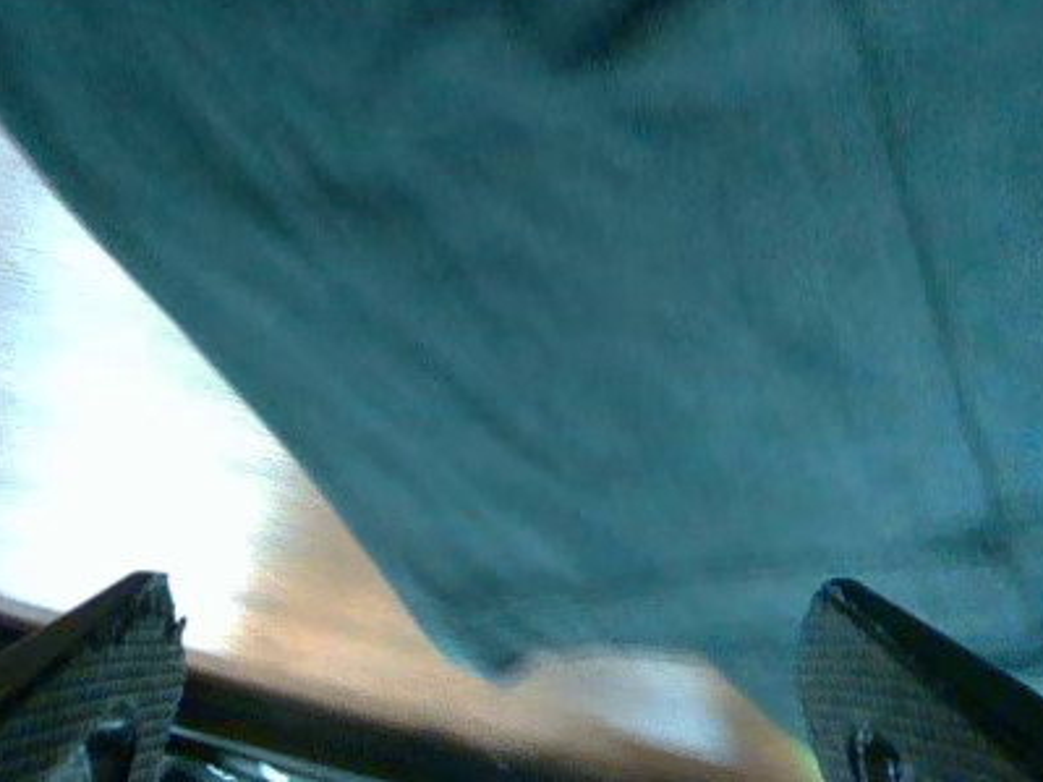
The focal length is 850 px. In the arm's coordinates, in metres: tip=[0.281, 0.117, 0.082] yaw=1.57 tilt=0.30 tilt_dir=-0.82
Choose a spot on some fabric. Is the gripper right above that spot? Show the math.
Fabric: at (633, 166)
Spot straight below the gripper: (598, 209)
Error right in the image ~ 0.006 m
Error up in the image ~ 0.010 m
Image right, in the arm's axes = (cos(yaw), sin(yaw)) = (cos(1.57), sin(1.57)) = (0.001, 1.000)
Image up, in the arm's axes = (-sin(yaw), cos(yaw)) = (-1.000, 0.001)
Move = error right * image right + error up * image up = 0.006 * (0.001, 1.000) + 0.010 * (-1.000, 0.001) = (-0.010, 0.006) m
Target = tip + move = (0.281, 0.117) + (-0.010, 0.006) = (0.271, 0.123) m
Distance to move = sqrt((-0.010)**2 + 0.006**2) = 0.012 m
Lined up (within 0.02 m)? 0.012 < 0.02, so yes
